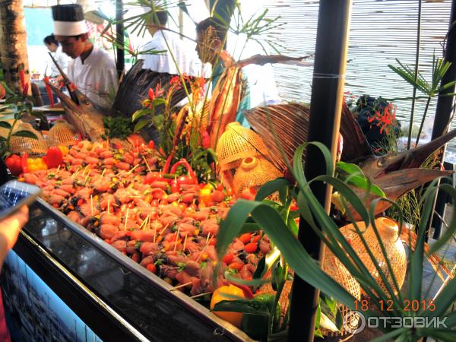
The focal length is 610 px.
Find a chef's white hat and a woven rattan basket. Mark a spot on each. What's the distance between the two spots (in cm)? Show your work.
Chef's white hat: pixel (68, 20), depth ≈ 383.9 cm
Woven rattan basket: pixel (375, 247), depth ≈ 194.8 cm
Difference across the image ≈ 189.1 cm
Depth difference = 383.9 − 194.8 = 189.1 cm
Straight-line distance = √(difference across the image² + depth difference²) = √(189.1² + 189.1²) = 267.4 cm
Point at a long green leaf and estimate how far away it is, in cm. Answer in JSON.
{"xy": [282, 244], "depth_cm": 139.2}
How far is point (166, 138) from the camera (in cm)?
306.1
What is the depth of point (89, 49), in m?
4.185
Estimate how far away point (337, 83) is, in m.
1.499
